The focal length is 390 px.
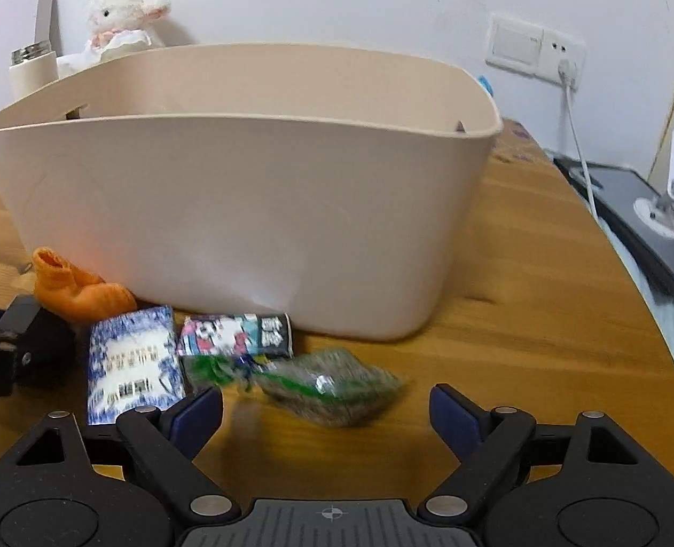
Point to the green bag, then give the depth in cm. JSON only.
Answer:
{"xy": [328, 387], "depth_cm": 13.3}

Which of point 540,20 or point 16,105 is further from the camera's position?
point 540,20

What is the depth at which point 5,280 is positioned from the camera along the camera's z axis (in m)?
0.223

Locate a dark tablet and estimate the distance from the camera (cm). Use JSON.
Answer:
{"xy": [664, 227], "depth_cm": 43.7}

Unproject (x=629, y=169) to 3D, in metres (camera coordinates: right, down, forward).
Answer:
(0.553, -0.205, 0.587)

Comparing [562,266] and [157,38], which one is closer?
[562,266]

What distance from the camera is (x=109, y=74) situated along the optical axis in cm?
27.5

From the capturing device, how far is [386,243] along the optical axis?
153 mm

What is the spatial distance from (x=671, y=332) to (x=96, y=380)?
59.1 centimetres

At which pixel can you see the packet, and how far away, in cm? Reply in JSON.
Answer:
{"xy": [134, 359], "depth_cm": 15.9}

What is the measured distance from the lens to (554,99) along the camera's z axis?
562 millimetres

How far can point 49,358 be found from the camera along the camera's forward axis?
154 mm

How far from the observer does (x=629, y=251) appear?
43.0cm

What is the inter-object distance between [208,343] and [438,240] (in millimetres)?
109

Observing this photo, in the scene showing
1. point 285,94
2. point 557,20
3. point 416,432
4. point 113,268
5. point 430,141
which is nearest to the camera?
point 430,141

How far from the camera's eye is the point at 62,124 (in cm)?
12.9

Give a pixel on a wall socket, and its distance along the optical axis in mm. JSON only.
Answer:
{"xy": [534, 47], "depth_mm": 510}

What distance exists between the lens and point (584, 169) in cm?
47.8

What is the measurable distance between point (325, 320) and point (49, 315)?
141mm

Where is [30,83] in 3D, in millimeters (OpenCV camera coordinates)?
(-364, -236, 331)

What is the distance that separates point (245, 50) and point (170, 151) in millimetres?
209
